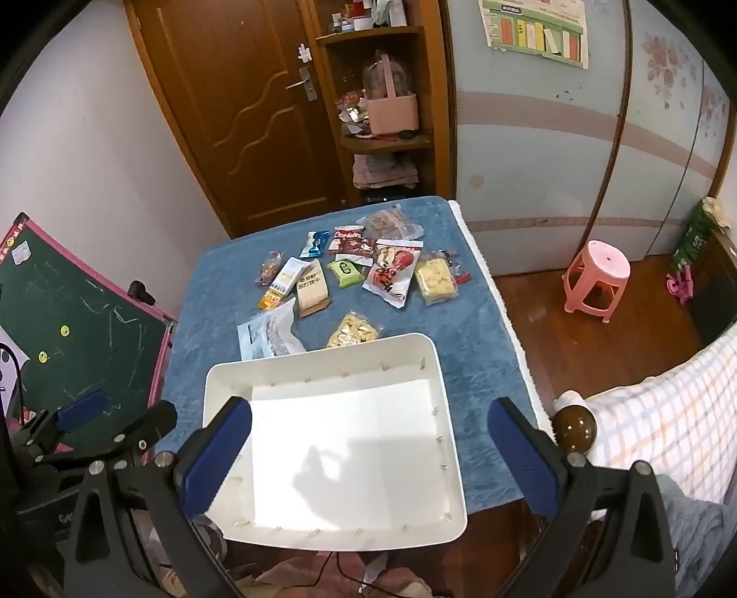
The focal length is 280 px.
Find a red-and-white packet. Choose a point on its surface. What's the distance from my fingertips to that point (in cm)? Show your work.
Where the fingertips would meet: pixel (371, 393), depth ≈ 12.9 cm
Red-and-white packet: pixel (390, 277), depth ≈ 46.7 cm
Forward = object depth − fingertip depth = 46.7 − 12.9 = 33.8 cm
Right of the fingertips ≈ 3.5 cm
Down from the fingertips ≈ -10.2 cm
Total distance = √(forward² + right² + down²) = √(33.8² + 3.5² + (-10.2)²) = 35.5 cm
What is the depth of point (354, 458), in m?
0.355
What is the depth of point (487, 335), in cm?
42.6
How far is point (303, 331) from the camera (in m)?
0.490
